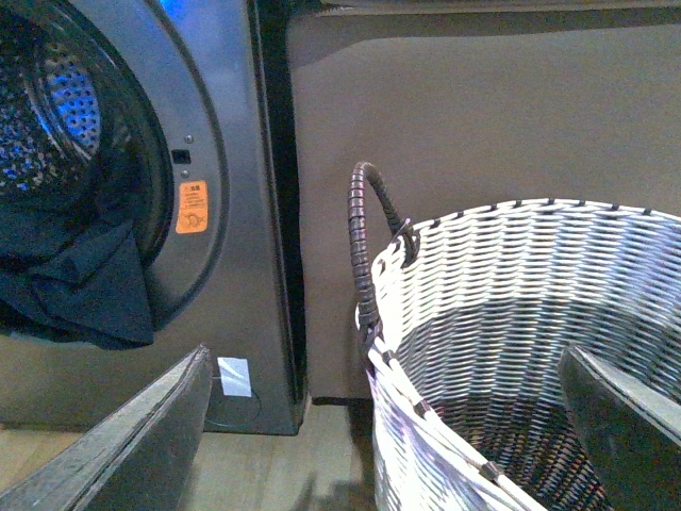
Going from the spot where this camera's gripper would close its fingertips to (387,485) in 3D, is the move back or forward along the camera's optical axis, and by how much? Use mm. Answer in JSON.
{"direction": "forward", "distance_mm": 149}

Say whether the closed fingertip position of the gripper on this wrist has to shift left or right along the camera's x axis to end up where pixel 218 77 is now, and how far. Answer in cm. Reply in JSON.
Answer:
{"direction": "left", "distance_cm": 12.3}

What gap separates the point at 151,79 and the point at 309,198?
193 mm

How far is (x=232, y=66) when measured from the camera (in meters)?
0.390

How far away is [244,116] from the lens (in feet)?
1.355

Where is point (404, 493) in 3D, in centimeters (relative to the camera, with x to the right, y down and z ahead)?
(3.4, 12.4, 22.3)

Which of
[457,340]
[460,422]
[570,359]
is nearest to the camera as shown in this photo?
[570,359]

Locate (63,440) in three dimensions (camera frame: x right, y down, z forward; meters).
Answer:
(-0.457, 0.296, 0.690)

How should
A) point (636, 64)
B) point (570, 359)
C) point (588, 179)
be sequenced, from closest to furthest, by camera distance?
1. point (570, 359)
2. point (636, 64)
3. point (588, 179)

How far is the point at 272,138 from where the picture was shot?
1.438 ft

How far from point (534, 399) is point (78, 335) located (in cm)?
62.1

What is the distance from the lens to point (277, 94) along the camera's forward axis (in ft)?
1.390

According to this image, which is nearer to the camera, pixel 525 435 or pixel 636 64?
pixel 636 64

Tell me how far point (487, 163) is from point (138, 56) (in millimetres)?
356

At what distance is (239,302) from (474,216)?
0.295 meters

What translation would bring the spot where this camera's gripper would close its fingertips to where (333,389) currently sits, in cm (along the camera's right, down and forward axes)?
(-1.9, 17.2, 54.2)

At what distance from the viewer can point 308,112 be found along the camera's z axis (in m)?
0.425

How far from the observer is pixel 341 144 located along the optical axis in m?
0.438

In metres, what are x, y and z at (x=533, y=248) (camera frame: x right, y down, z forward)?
(0.217, -0.014, 0.475)

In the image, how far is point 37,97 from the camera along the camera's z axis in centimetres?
59.5

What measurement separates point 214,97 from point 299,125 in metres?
0.086

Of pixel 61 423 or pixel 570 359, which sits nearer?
pixel 570 359

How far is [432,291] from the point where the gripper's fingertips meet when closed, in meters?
0.361

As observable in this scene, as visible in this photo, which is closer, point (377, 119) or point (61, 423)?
point (377, 119)

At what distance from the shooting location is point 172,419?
8.0 cm

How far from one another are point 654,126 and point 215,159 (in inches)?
17.23

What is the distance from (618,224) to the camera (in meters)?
0.457
